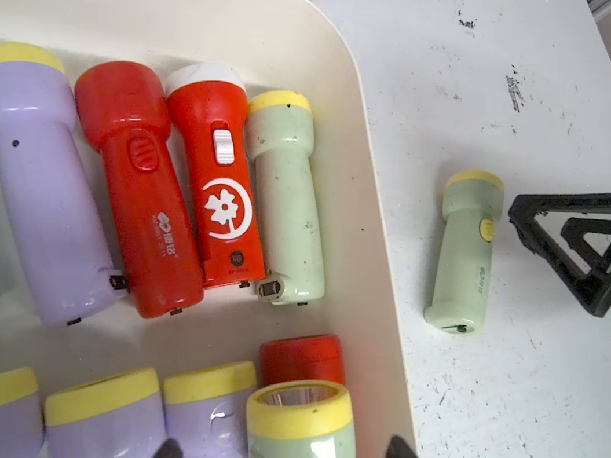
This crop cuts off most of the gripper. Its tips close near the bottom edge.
The pale green flashlight seen at 475,188, relative to the gripper: left side or right side? Answer: Right.
If the hand keeps moving straight where it points, how far until the fingertips are level with the pale green flashlight seen at 475,188 (millimetres)? Roughly is fine. Say it as you would aloud. Answer: Two hundred twenty-seven millimetres.
